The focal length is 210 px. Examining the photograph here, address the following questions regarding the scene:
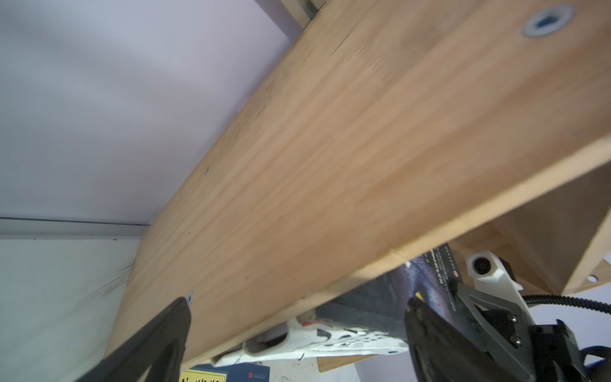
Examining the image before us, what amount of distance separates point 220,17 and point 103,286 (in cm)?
33.6

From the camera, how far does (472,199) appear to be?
0.202ft

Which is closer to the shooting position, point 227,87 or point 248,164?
point 248,164

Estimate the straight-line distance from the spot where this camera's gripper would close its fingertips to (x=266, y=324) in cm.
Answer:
2.0

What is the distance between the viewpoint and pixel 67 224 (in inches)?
11.87

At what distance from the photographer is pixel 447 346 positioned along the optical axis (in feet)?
0.231

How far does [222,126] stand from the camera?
0.282m

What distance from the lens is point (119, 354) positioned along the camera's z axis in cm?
6.3

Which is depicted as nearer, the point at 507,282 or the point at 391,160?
the point at 391,160

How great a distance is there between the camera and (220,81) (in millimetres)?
234

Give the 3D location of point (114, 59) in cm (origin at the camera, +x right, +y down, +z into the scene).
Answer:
(-16.0, -10.5, 18.6)

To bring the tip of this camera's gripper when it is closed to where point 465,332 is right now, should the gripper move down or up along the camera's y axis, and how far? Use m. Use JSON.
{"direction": "down", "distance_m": 0.069}

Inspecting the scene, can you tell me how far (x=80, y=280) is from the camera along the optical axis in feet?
0.884

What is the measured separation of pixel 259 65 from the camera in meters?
0.236

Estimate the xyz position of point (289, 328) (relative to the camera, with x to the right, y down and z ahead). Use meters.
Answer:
(-0.005, 0.064, 0.105)

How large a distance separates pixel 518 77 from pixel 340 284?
0.280 feet

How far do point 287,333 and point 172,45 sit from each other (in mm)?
233

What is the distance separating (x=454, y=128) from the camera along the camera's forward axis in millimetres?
73

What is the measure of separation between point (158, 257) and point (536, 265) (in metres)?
0.480

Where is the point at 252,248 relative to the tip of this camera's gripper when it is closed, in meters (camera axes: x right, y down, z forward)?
(-0.027, -0.017, 0.034)

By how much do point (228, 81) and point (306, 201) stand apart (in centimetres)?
19.1

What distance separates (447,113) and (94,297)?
15.71 inches

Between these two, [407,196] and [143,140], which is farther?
[143,140]

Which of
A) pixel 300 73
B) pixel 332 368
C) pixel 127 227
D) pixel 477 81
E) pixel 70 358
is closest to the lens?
pixel 477 81

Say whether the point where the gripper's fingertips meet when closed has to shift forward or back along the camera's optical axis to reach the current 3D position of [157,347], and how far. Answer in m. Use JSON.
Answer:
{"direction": "back", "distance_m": 0.022}

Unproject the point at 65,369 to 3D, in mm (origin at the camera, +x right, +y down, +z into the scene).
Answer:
(-248, 179, 226)

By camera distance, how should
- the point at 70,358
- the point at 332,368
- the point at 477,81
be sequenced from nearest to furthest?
1. the point at 477,81
2. the point at 70,358
3. the point at 332,368
